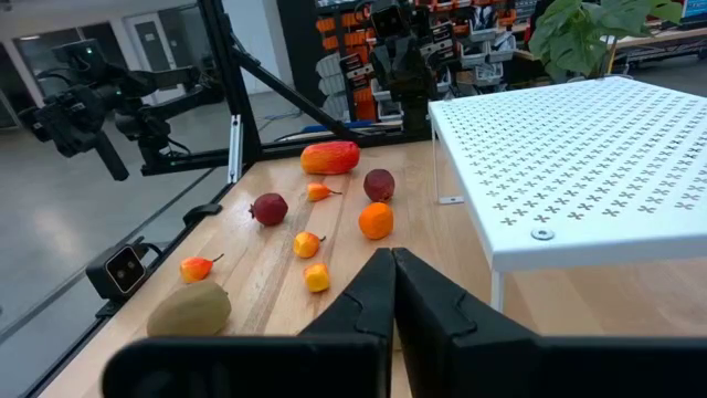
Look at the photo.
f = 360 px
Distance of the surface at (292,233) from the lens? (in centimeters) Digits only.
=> 48.5
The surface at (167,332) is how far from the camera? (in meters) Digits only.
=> 0.305
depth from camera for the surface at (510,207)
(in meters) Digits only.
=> 0.194
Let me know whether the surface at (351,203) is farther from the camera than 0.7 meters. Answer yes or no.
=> no
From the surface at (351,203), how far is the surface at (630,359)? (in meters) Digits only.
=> 0.502
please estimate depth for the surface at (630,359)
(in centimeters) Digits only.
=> 3.3
